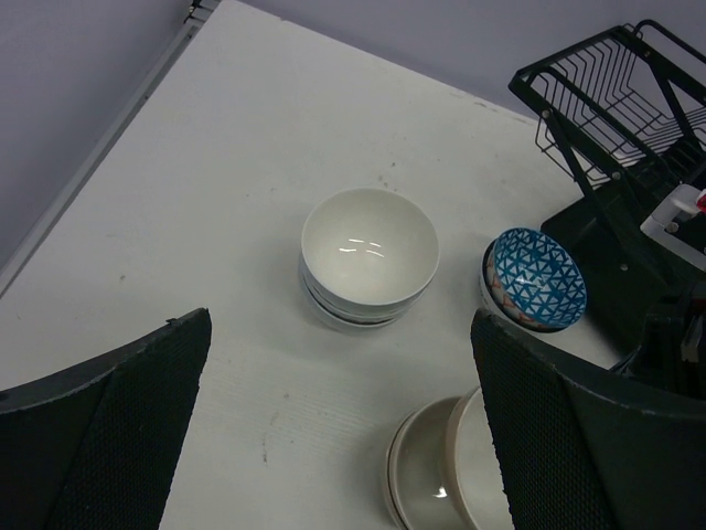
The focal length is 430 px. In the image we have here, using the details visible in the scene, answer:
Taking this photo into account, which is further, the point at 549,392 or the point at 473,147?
the point at 473,147

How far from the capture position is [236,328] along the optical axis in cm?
41.3

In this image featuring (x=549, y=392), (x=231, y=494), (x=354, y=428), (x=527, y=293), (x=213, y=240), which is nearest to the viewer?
(x=549, y=392)

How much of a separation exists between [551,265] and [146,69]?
0.562 meters

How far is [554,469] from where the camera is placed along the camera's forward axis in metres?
0.087

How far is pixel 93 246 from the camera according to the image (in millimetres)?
413

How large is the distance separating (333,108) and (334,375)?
36.0 centimetres

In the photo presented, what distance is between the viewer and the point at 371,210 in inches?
15.40

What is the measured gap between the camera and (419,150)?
588mm

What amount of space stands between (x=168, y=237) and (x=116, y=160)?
0.370 ft

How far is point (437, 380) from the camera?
1.446 feet

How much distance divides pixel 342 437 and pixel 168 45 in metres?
0.559

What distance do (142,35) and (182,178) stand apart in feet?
0.741

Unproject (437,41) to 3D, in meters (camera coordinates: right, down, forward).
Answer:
(0.115, -0.337, 0.634)

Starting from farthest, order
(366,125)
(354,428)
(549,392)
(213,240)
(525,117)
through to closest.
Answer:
(525,117)
(366,125)
(213,240)
(354,428)
(549,392)

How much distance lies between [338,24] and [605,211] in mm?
462

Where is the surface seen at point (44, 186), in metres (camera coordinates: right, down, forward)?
(-0.331, -0.086, 0.445)

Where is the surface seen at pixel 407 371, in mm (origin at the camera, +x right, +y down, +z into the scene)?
(48, 105, 437)

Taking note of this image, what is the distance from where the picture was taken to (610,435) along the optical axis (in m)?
0.069

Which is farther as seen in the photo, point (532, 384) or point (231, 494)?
point (231, 494)

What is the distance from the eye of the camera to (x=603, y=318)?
512 millimetres

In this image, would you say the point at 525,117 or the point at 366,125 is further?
the point at 525,117

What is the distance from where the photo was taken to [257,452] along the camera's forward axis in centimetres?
36.8
